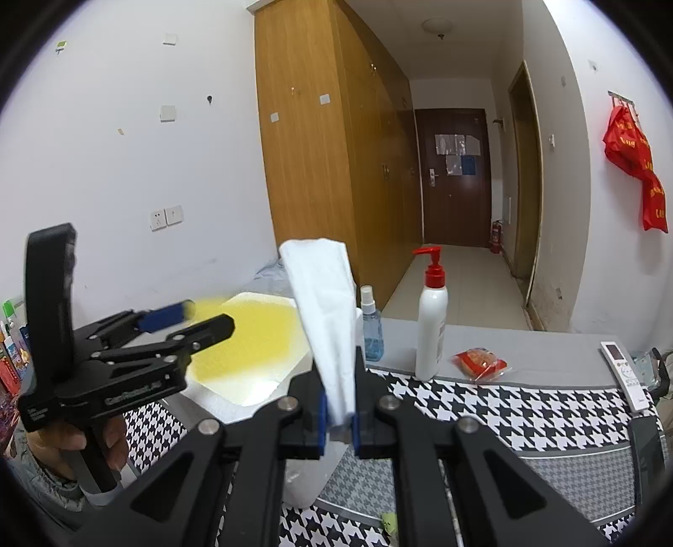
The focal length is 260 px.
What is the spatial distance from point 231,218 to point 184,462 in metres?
1.491

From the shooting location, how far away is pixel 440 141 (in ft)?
9.923

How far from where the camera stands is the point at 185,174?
1.029 m

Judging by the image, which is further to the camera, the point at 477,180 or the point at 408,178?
the point at 477,180

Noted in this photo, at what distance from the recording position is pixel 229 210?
133.0cm

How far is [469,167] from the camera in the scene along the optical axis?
9.832ft

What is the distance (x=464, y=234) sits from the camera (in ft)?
11.204

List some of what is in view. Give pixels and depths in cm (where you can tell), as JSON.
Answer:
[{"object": "remote", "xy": [626, 375]}, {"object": "houndstooth cloth", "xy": [504, 412], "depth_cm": 27.0}, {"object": "red packet", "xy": [480, 361], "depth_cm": 34.6}, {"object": "box", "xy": [307, 484], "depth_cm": 18.5}, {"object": "small spray bottle", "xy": [372, 333], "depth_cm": 42.2}, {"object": "white pump bottle", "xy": [431, 333], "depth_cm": 32.8}]

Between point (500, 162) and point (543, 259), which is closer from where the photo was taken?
point (543, 259)

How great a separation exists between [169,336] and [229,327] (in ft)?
0.148

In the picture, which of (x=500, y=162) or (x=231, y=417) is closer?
(x=231, y=417)

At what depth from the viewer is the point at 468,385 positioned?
0.335 meters

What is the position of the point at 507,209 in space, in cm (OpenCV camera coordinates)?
(216.2, -97.4, 265.3)

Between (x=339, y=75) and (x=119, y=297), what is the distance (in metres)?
1.568

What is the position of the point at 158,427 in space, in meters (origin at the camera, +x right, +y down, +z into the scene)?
(-0.287, 0.227, 0.294)

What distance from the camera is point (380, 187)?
1.781 metres

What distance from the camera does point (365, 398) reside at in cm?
8.0

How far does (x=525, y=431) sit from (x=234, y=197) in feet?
5.126
